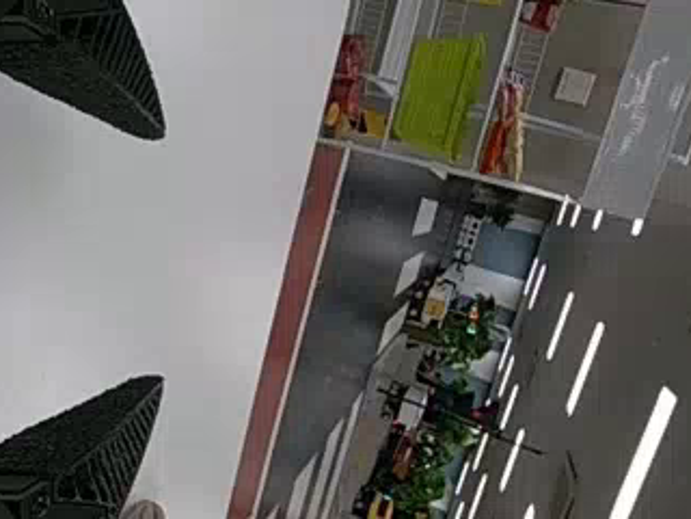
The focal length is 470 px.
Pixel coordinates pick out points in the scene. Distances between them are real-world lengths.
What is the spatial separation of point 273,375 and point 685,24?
278.9cm

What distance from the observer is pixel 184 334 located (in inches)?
15.58

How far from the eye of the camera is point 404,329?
8420mm

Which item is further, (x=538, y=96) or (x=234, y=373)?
(x=538, y=96)

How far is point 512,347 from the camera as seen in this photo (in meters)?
9.69

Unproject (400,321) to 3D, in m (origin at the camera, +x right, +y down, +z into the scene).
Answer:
(0.938, 1.049, 7.976)

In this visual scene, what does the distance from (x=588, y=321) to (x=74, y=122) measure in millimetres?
7091

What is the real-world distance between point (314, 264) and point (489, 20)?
188.8cm

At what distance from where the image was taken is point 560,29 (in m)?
1.86

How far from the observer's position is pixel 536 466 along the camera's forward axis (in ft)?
21.18

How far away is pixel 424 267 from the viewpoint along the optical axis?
28.286 feet

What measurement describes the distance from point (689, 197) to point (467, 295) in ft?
28.67

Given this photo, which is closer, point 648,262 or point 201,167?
point 201,167

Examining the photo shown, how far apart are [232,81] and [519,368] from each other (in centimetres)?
1010.3

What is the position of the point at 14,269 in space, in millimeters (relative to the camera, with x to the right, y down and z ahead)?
(-165, 5, 232)

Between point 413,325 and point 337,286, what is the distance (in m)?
4.98

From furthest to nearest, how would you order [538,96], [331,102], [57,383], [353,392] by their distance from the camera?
1. [353,392]
2. [538,96]
3. [331,102]
4. [57,383]

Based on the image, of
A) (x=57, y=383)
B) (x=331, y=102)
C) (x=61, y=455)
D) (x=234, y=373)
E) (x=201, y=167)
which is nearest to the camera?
(x=61, y=455)

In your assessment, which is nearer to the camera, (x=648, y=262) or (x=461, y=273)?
(x=648, y=262)

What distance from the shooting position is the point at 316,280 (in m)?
3.39

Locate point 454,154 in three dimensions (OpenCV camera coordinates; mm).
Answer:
(338, -325, 1447)

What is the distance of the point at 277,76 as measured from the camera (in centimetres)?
41.0

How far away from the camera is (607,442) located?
14.642 feet
